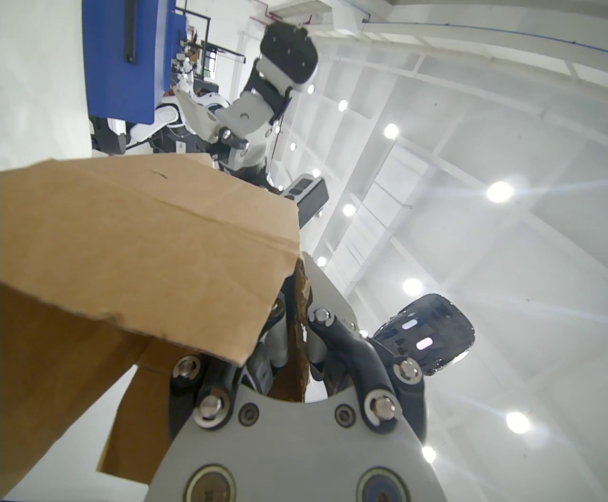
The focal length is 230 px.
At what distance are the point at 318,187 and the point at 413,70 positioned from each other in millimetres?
7126

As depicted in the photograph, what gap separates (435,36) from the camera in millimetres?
4052

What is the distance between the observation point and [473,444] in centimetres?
422.7

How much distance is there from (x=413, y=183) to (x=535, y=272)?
3186 mm

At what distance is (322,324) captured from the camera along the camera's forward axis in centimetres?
8.4

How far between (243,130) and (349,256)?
741.4 cm

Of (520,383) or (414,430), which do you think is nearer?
(414,430)

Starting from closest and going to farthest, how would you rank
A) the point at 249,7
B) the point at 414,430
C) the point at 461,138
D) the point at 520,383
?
the point at 414,430, the point at 520,383, the point at 461,138, the point at 249,7

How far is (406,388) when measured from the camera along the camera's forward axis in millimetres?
69

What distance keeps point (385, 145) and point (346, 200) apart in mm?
1821

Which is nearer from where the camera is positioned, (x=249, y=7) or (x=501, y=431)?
(x=501, y=431)

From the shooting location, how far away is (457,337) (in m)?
0.494

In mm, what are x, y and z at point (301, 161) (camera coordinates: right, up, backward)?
(204, 3254, -7737)

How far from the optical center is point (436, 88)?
16.593ft

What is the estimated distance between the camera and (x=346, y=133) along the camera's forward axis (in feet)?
21.397

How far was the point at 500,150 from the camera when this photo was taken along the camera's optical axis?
419.0cm

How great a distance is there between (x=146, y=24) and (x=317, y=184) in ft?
1.935

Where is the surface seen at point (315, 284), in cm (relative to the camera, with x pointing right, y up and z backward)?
(0.9, -1.3, -10.3)

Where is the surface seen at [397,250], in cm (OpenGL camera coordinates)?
(290.6, 16.9, -648.5)

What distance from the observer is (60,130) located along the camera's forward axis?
1.173 feet

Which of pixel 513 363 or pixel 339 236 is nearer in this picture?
pixel 513 363

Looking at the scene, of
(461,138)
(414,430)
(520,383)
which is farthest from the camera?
(461,138)

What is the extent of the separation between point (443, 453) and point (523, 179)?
570.8 centimetres
